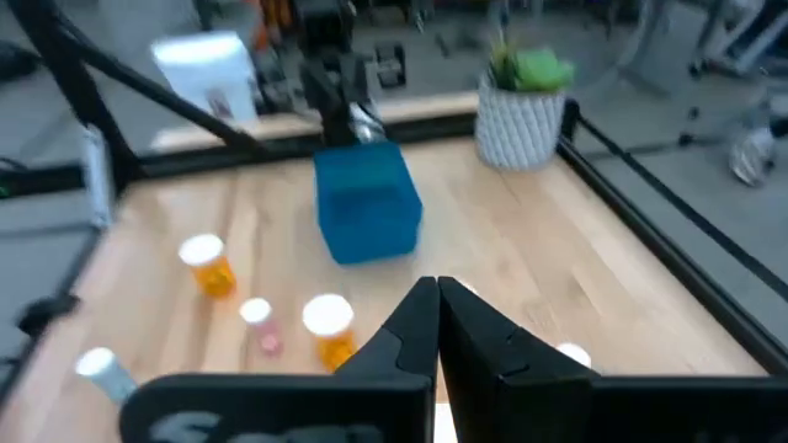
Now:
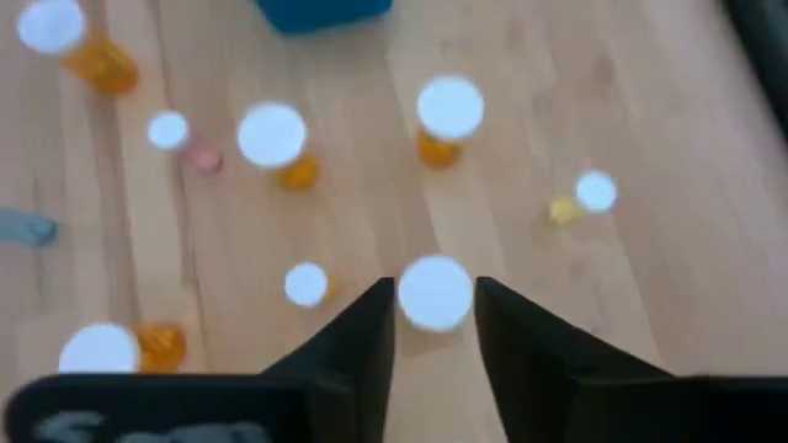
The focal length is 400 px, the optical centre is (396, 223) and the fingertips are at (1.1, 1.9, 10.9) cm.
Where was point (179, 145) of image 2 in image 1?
[260, 319]
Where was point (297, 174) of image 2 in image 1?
[338, 353]
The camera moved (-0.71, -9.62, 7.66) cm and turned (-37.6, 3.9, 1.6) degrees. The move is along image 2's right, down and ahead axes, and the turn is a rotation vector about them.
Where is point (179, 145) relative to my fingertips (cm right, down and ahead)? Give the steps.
Match in image 1: (260, 319)
Lens distortion: small
With the camera's turn undone = (260, 319) rotated by (37.6, -3.9, -1.6) degrees = (217, 48)
Shift in y = 48 - 145 = -97 px
Pixels from centre = 48 - 223 = -175 px
Depth = (focal length * move down - pixels from centre * move ahead) / shift = (400 * (-9.62) - (-175) * 7.66) / (-97) = (-3848 - (-1340.5)) / (-97) = -2507.5 / (-97) = 25.9 cm
Right of the camera: about -14.2 cm
Down from the camera: about -5.1 cm
From the fingertips = (right, down, depth) - fingertips = (-14.2, -5.1, 25.9) - (1.1, 1.9, 10.9) = (-15.3, -7.0, 15.0) cm
Between the fingers? no
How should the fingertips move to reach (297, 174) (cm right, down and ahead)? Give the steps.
Match in image 1: (338, 353)
Lens distortion: small
With the camera's turn undone = (338, 353) rotated by (37.6, -3.9, -1.6) degrees = (308, 83)
Shift in y = 83 - 174 = -91 px
Pixels from centre = 83 - 223 = -140 px
Depth = (focal length * move down - pixels from centre * move ahead) / shift = (400 * (-9.62) - (-140) * 7.66) / (-91) = (-3848 - (-1072.4)) / (-91) = -2775.6 / (-91) = 30.5 cm
Right of the camera = (x - centre x) * depth / focal length = (297 - 396) * 30.5 / 400 = -7.5 cm
Down from the camera = (y - centre y) * depth / focal length = (174 - 223) * 30.5 / 400 = -3.7 cm
From the fingertips = (right, down, depth) - fingertips = (-7.5, -3.7, 30.5) - (1.1, 1.9, 10.9) = (-8.6, -5.6, 19.6) cm
Between the fingers? no
